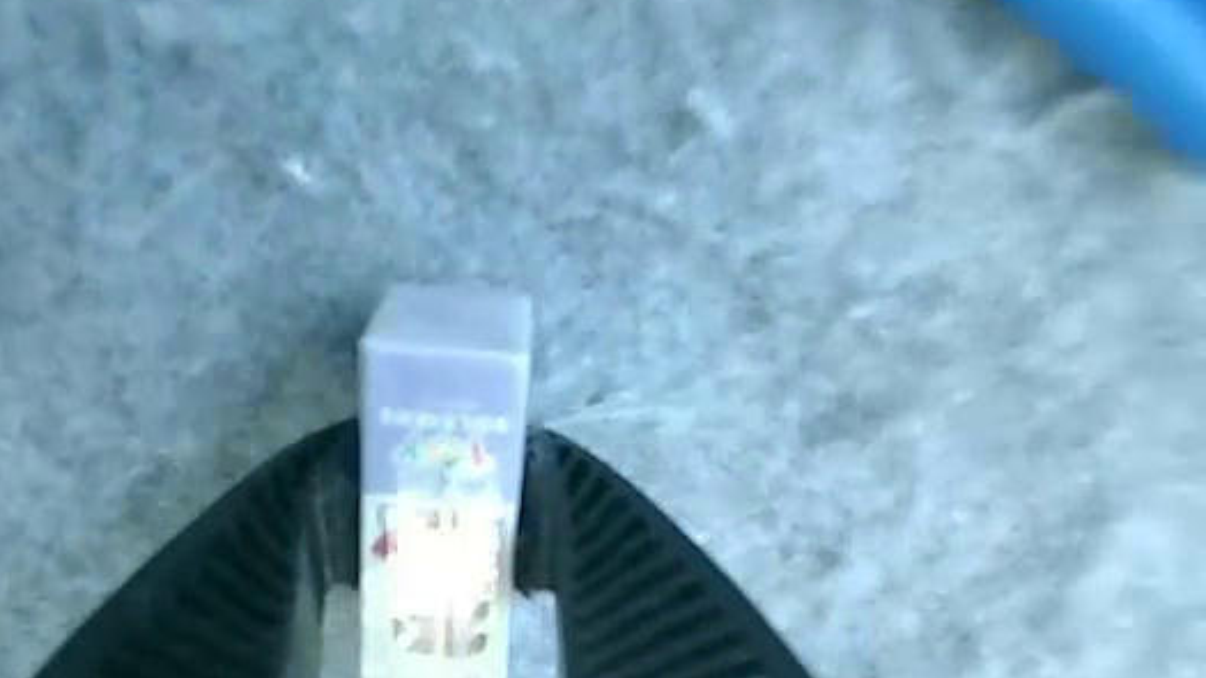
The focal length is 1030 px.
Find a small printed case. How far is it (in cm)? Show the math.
Pixel: (449, 364)
Endpoints: (361, 546), (513, 546)
Size in pixels = 513 - 361 = 152 px
Physical size ≈ 1.6 cm
Distance = focal length * physical size / size in pixels = 1030 * 1.6 / 152 = 10.8 cm
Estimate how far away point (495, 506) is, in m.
0.110
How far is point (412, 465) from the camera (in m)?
0.108
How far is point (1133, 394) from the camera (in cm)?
13.6
